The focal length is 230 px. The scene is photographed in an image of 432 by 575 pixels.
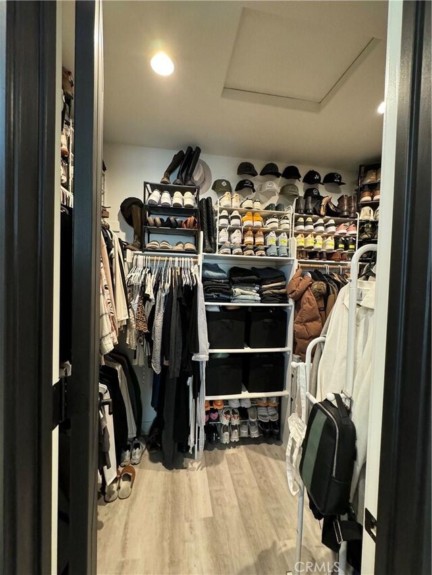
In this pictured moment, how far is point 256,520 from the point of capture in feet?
4.43

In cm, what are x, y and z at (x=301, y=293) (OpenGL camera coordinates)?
(70, -5, -186)

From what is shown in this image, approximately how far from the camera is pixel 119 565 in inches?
44.0

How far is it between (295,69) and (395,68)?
1.04 metres

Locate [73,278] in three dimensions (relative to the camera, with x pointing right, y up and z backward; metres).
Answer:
(-0.34, 0.02, -0.54)

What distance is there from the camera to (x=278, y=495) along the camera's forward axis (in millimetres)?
1516

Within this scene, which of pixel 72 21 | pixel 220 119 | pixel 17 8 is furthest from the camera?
pixel 220 119

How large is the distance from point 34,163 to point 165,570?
1.76 metres

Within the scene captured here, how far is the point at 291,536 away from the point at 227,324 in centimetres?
129

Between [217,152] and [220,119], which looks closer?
[220,119]

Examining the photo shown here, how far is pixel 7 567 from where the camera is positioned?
0.41 meters

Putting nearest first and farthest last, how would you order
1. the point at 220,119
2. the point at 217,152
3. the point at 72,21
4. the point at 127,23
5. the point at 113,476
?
the point at 72,21 < the point at 127,23 < the point at 113,476 < the point at 220,119 < the point at 217,152

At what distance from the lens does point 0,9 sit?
1.30ft

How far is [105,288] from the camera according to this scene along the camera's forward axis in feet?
4.01

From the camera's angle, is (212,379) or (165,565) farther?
(212,379)

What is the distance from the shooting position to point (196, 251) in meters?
1.91

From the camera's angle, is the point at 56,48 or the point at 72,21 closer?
the point at 56,48

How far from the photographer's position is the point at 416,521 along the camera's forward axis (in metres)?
0.41

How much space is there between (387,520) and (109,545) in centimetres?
149

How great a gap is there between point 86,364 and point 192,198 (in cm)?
159

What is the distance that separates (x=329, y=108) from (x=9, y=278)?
194 cm

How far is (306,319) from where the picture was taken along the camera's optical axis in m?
1.86

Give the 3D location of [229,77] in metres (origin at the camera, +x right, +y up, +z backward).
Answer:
(0.08, 1.22, -1.31)
